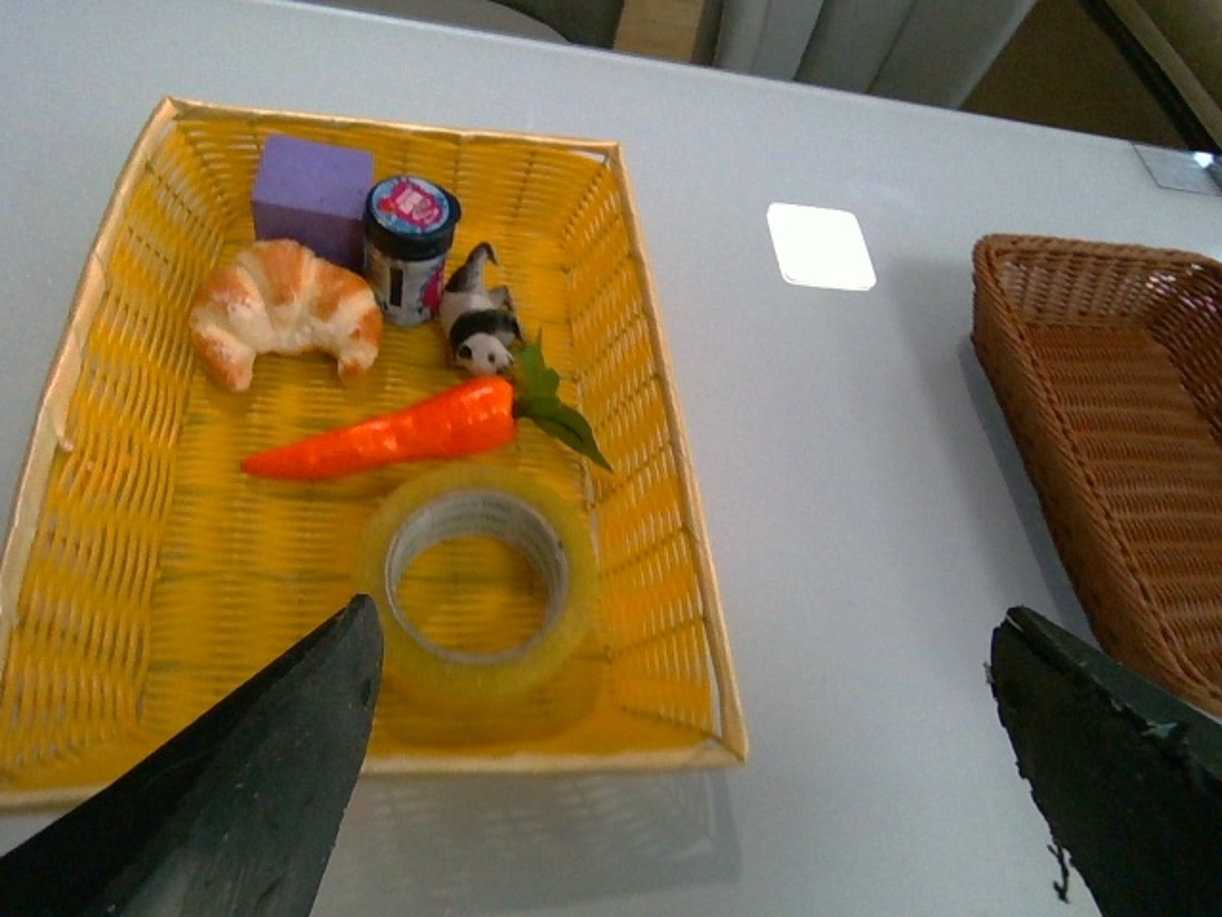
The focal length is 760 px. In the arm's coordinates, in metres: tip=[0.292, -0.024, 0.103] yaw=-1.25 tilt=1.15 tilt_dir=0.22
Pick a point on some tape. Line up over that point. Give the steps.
Tape: at (461, 501)
Where the gripper would land: (460, 883)
Gap right in the image: about -0.024 m
Gap up in the image: about 0.155 m
Image right, in the arm's axes = (cos(yaw), sin(yaw)) = (cos(-1.25), sin(-1.25)) = (0.315, -0.949)
Image up, in the arm's axes = (-sin(yaw), cos(yaw)) = (0.949, 0.315)
Move = gap right * image right + gap up * image up = -0.024 * (0.315, -0.949) + 0.155 * (0.949, 0.315) = (0.140, 0.072) m
Goal = tip + move = (0.292, -0.024) + (0.140, 0.072) = (0.432, 0.048) m
Distance to move = sqrt(0.140^2 + 0.072^2) = 0.157 m
Lined up to begin with (within 0.02 m)? 0.157 >= 0.02, so no
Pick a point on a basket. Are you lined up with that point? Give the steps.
Basket: at (163, 574)
Where the gripper would land: (460, 883)
Gap right in the image: about -0.153 m
Gap up in the image: about 0.118 m
Image right, in the arm's axes = (cos(yaw), sin(yaw)) = (cos(-1.25), sin(-1.25)) = (0.315, -0.949)
Image up, in the arm's axes = (-sin(yaw), cos(yaw)) = (0.949, 0.315)
Move = gap right * image right + gap up * image up = -0.153 * (0.315, -0.949) + 0.118 * (0.949, 0.315) = (0.064, 0.182) m
Goal = tip + move = (0.292, -0.024) + (0.064, 0.182) = (0.356, 0.158) m
Distance to move = sqrt(0.064^2 + 0.182^2) = 0.193 m
Lined up (within 0.02 m)? 0.193 >= 0.02, so no
